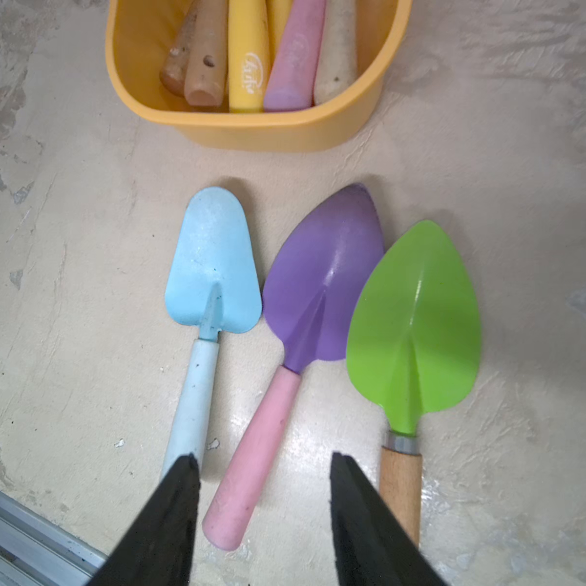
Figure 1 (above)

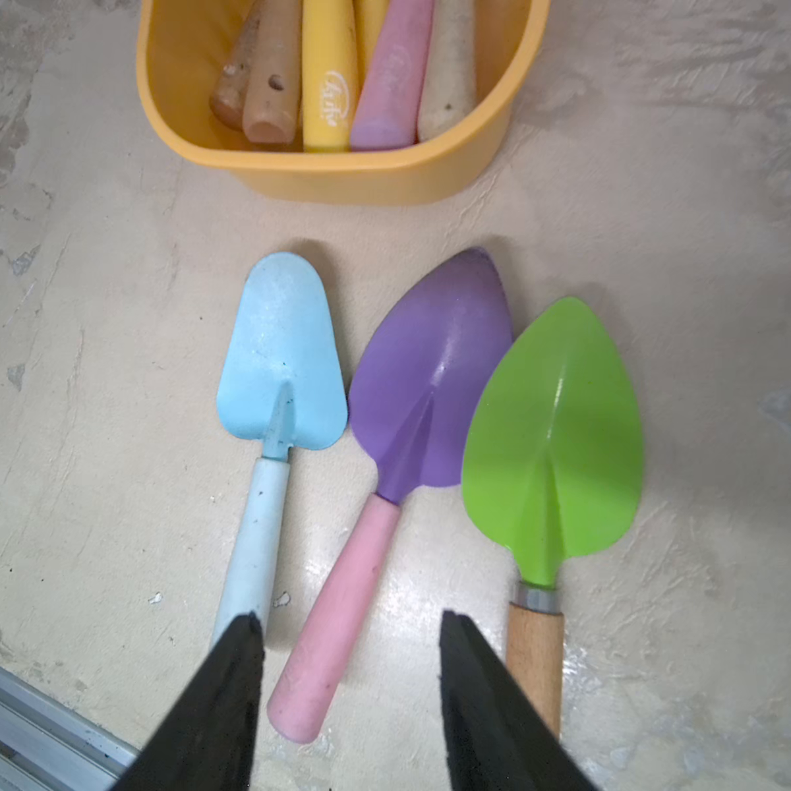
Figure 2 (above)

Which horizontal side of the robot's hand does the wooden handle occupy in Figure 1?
left

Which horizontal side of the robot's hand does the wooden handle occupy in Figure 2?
left

